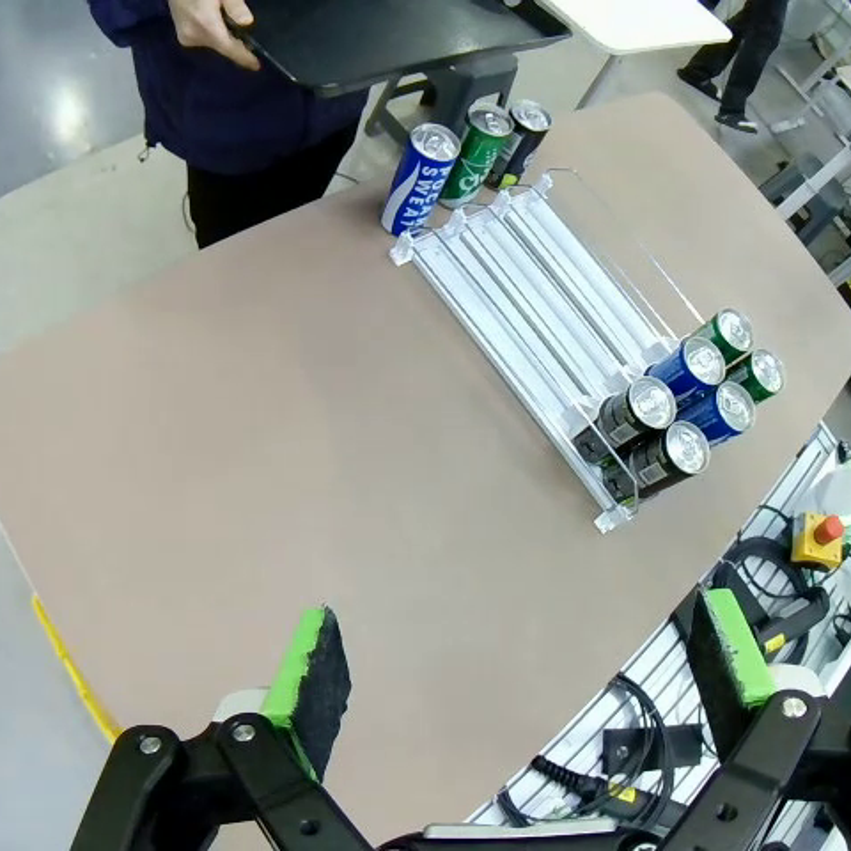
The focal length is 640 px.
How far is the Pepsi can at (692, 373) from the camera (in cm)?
61.5
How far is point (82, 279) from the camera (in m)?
1.450
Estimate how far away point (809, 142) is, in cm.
313.8
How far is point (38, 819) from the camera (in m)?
0.986
